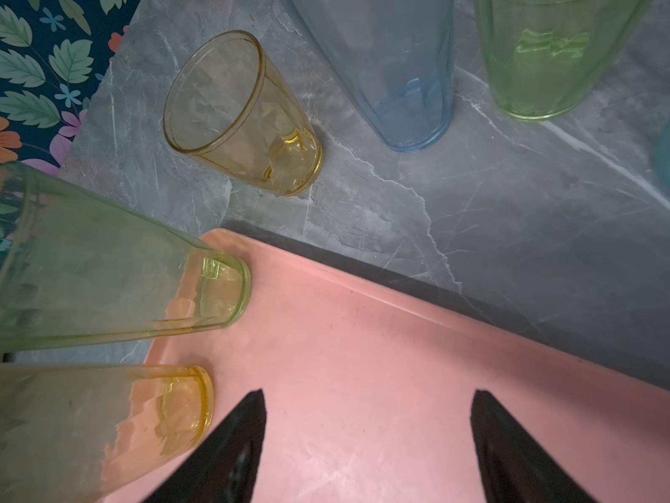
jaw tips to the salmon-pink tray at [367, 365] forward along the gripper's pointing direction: 0.073 m
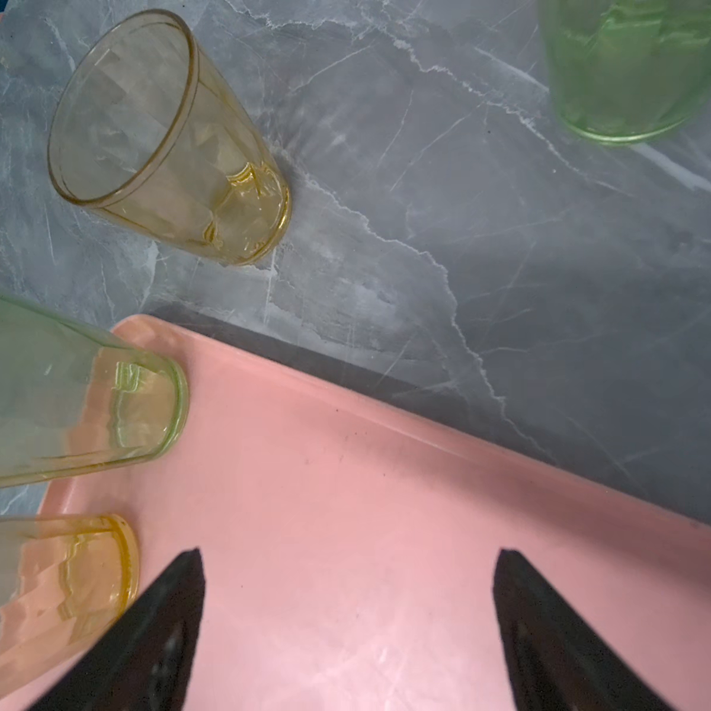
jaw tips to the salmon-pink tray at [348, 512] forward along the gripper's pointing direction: 0.068 m
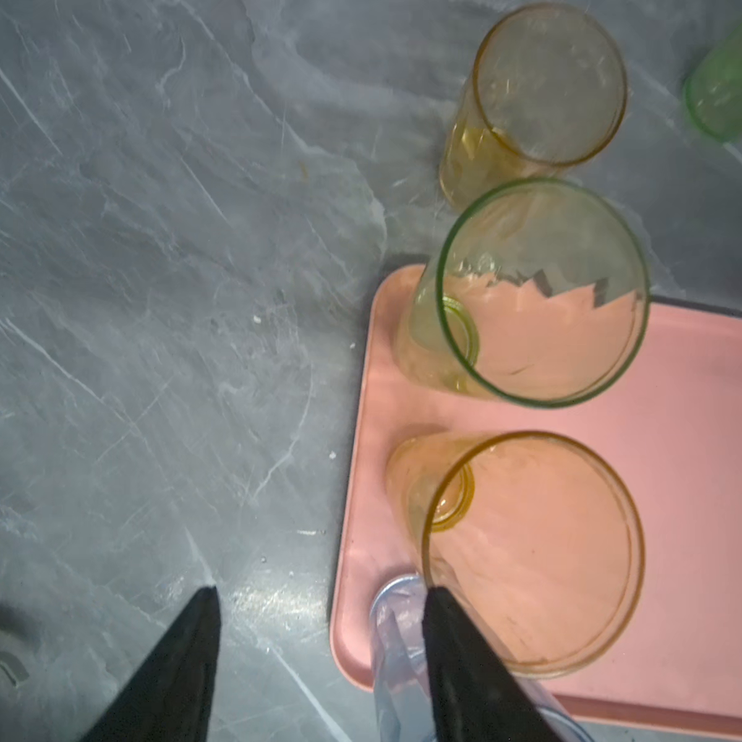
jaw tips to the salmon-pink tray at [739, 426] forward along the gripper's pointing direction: 0.192 m
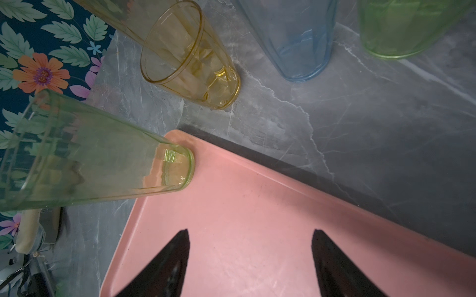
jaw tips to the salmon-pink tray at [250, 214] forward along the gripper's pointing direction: 0.067 m
